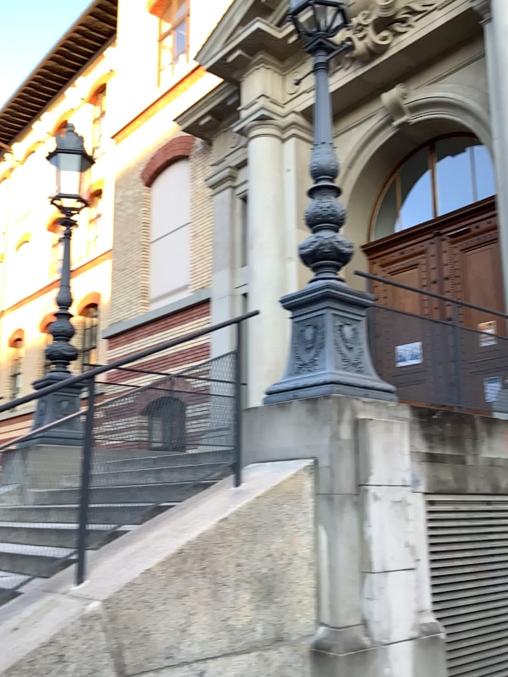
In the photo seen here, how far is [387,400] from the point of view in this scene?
4.30m

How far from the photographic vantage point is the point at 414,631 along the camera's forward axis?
13.0 ft

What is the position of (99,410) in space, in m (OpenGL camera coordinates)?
(-0.77, -0.36, -3.53)

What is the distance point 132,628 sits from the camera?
10.2 feet

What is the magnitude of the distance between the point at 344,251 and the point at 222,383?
1.33 m

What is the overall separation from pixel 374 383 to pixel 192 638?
190cm

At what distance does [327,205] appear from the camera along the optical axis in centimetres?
484

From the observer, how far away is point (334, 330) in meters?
4.47

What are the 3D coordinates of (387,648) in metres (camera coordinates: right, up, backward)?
(0.72, -1.68, -3.78)

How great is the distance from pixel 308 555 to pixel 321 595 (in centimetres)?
22

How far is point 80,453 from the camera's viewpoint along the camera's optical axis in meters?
3.38

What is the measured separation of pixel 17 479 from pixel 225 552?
1.08 m

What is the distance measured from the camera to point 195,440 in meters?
3.95

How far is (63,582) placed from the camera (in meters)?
3.21

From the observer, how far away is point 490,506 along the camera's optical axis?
16.0 feet

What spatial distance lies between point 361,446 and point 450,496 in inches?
38.7

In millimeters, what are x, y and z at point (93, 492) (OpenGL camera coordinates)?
(-774, -745, -3415)
